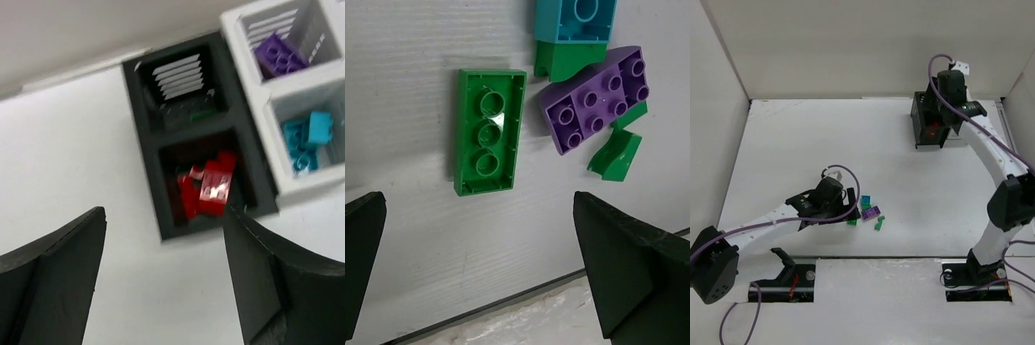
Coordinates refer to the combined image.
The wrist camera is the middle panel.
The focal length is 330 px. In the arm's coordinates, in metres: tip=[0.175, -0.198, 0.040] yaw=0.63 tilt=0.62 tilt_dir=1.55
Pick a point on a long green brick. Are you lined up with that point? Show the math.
Long green brick: pixel (487, 132)
Spot straight below the gripper: (459, 177)
Gap right in the image ≈ 0.016 m
Gap up in the image ≈ 0.022 m
Image right, in the arm's axes = (cos(yaw), sin(yaw)) = (cos(0.63), sin(0.63)) = (0.808, 0.589)
Image up, in the arm's axes = (-sin(yaw), cos(yaw)) = (-0.589, 0.808)
Move = gap right × image right + gap up × image up = 0.016 × (0.808, 0.589) + 0.022 × (-0.589, 0.808) = (0.000, 0.027) m
New position = tip + move = (0.175, -0.198) + (0.000, 0.027) = (0.175, -0.171) m
Length of the move = √(0.000² + 0.027²) = 0.027 m
Lined up (within 0.02 m)? 0.027 ≥ 0.02, so no
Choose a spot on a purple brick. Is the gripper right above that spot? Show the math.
Purple brick: pixel (596, 99)
Spot straight below the gripper: (459, 177)
Gap right in the image ≈ 0.070 m
Gap up in the image ≈ 0.037 m
Image right, in the arm's axes = (cos(yaw), sin(yaw)) = (cos(0.63), sin(0.63)) = (0.808, 0.589)
Image up, in the arm's axes = (-sin(yaw), cos(yaw)) = (-0.589, 0.808)
Move = gap right × image right + gap up × image up = 0.070 × (0.808, 0.589) + 0.037 × (-0.589, 0.808) = (0.035, 0.071) m
New position = tip + move = (0.175, -0.198) + (0.035, 0.071) = (0.210, -0.127) m
Length of the move = √(0.035² + 0.071²) = 0.079 m
Lined up (within 0.02 m)? 0.079 ≥ 0.02, so no
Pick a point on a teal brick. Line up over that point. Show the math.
Teal brick: pixel (579, 6)
Spot straight below the gripper: (459, 177)
Gap right in the image ≈ 0.058 m
Gap up in the image ≈ 0.080 m
Image right, in the arm's axes = (cos(yaw), sin(yaw)) = (cos(0.63), sin(0.63)) = (0.808, 0.589)
Image up, in the arm's axes = (-sin(yaw), cos(yaw)) = (-0.589, 0.808)
Move = gap right × image right + gap up × image up = 0.058 × (0.808, 0.589) + 0.080 × (-0.589, 0.808) = (0.000, 0.099) m
New position = tip + move = (0.175, -0.198) + (0.000, 0.099) = (0.175, -0.099) m
Length of the move = √(0.000² + 0.099²) = 0.099 m
Lined up before moving (within 0.02 m)? 0.099 ≥ 0.02, so no
